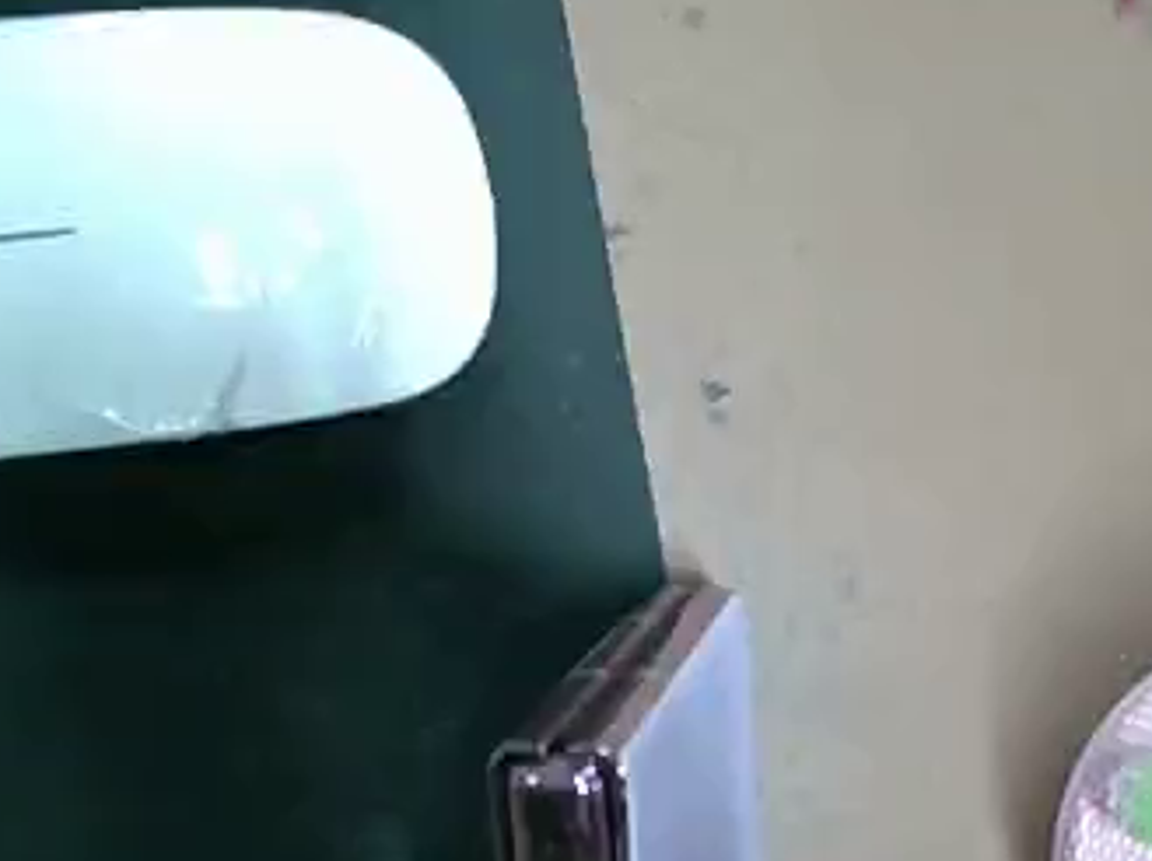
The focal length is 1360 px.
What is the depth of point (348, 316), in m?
0.19
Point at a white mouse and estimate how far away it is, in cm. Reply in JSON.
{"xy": [82, 232], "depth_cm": 18.0}
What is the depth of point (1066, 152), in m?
0.23
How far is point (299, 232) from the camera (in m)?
0.19
